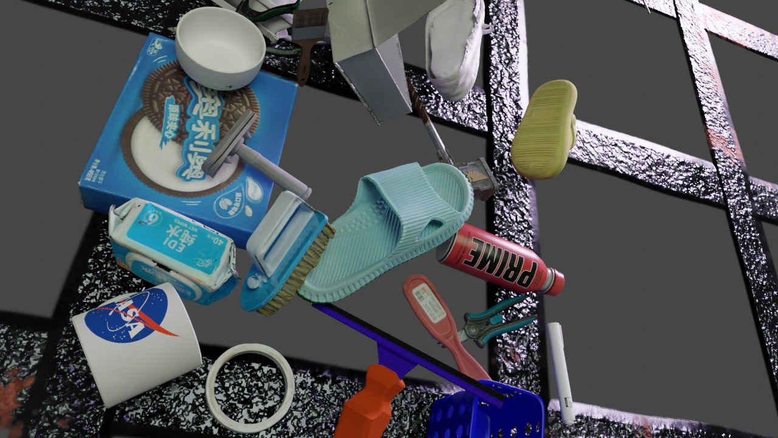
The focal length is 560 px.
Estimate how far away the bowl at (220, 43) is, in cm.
67.8
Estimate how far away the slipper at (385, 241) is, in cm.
68.5
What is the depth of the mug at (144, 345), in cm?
55.1
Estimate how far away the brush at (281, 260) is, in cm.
61.9
